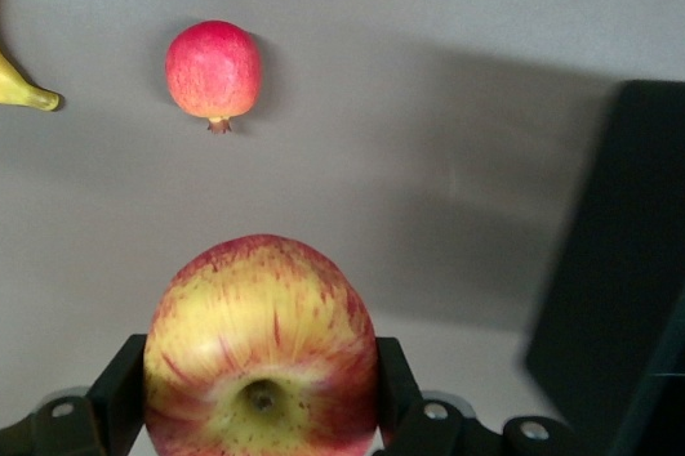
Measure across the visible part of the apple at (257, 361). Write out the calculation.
True span ≈ 6.2 cm
Edges: (143, 361), (377, 361)
Span in pixels = 377 - 143 = 234 px
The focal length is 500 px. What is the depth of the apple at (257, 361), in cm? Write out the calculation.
Depth = focal length × true span / span in pixels = 500 × 6.2 / 234 = 13.2 cm
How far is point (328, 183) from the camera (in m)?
0.466
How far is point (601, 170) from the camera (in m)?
0.437
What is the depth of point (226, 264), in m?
0.136
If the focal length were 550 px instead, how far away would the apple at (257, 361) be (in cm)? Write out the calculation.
Depth = focal length × true span / span in pixels = 550 × 6.2 / 234 = 14.6 cm
